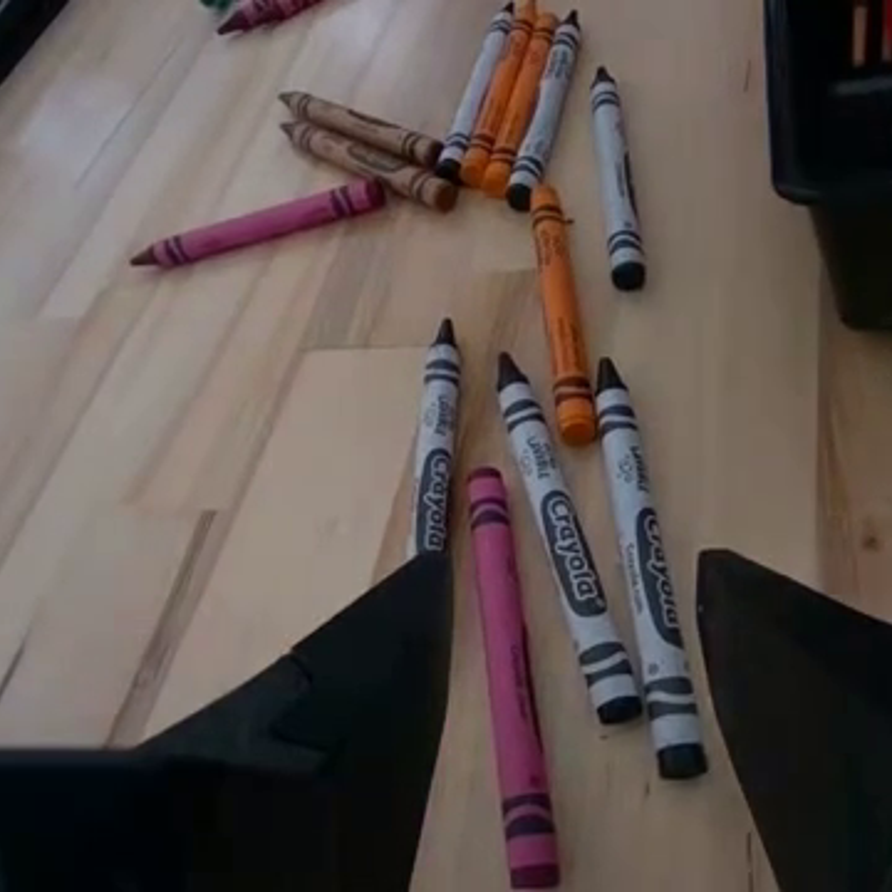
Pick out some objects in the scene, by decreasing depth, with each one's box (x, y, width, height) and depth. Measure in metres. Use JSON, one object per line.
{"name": "orange crayon", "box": [461, 0, 77, 188], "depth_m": 0.252}
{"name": "pink crayon", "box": [129, 181, 258, 87], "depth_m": 0.249}
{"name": "brown crayon", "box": [280, 92, 164, 76], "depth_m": 0.249}
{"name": "orange crayon", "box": [481, 12, 79, 186], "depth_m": 0.248}
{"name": "white crayon", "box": [436, 2, 77, 181], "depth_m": 0.246}
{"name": "brown crayon", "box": [282, 121, 176, 90], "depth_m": 0.241}
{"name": "white crayon", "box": [508, 10, 74, 201], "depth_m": 0.230}
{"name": "white crayon", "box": [590, 67, 57, 223], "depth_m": 0.198}
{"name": "white crayon", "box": [406, 317, 55, 241], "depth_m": 0.185}
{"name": "brown crayon", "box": [530, 186, 67, 260], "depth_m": 0.178}
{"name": "white crayon", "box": [498, 354, 144, 370], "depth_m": 0.147}
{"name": "white crayon", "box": [595, 359, 111, 419], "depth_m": 0.140}
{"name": "pink crayon", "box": [468, 468, 92, 422], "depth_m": 0.137}

